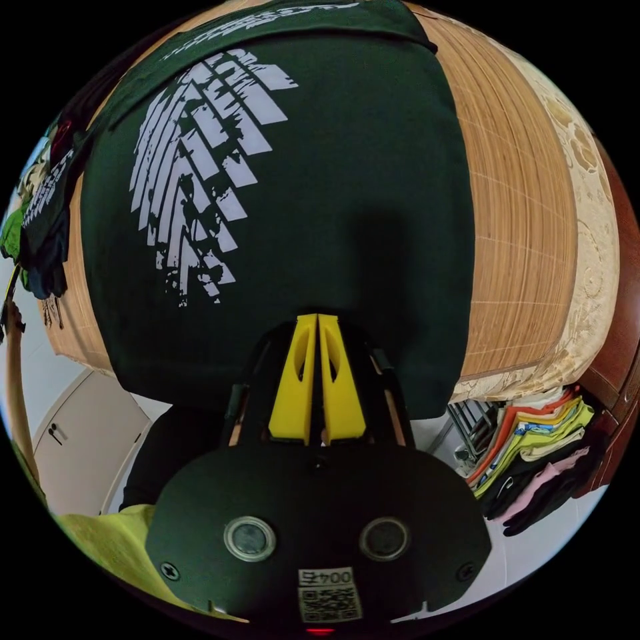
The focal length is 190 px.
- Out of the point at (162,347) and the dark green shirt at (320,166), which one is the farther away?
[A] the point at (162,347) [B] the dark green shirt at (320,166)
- A
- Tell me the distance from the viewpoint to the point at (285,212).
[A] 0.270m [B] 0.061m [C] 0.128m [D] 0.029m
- C
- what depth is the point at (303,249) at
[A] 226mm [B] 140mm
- B
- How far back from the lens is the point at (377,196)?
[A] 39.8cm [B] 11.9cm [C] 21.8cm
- B
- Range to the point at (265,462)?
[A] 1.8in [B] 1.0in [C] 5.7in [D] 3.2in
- A
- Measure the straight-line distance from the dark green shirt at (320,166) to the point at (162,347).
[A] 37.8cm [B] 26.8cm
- B
